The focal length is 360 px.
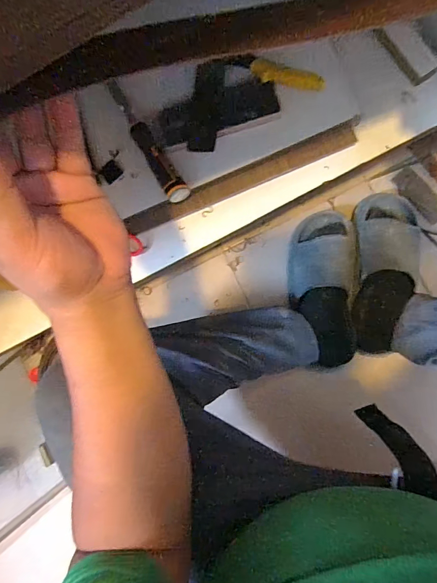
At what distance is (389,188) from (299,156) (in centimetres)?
24.5

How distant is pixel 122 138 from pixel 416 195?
541 mm

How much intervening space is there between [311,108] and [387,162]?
243 mm

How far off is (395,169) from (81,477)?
2.294ft

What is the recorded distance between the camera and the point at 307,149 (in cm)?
54.3

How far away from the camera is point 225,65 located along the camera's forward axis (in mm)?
513

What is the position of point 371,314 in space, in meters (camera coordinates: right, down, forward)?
(0.266, 0.040, 0.621)

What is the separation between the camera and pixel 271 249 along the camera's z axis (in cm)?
71.0

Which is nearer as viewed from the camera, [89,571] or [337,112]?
[89,571]

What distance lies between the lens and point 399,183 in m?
0.68

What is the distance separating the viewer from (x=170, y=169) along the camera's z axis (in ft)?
1.72

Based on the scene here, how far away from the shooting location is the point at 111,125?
0.56 meters

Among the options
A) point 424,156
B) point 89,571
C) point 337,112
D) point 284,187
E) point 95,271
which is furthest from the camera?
point 424,156

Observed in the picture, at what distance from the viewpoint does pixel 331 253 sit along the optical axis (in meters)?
0.62

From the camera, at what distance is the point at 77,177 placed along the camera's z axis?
239 millimetres

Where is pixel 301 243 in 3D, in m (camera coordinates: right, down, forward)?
(0.150, -0.087, 0.651)

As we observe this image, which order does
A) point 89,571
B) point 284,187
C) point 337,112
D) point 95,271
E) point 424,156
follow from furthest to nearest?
point 424,156 → point 284,187 → point 337,112 → point 89,571 → point 95,271

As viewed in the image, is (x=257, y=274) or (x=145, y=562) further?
(x=257, y=274)

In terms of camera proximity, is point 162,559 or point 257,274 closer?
point 162,559

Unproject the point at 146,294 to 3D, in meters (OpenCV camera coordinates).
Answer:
(-0.149, 0.006, 0.741)

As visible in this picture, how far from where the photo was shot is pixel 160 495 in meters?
0.29

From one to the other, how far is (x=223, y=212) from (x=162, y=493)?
41.9 centimetres

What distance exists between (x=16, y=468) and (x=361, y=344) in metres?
0.79
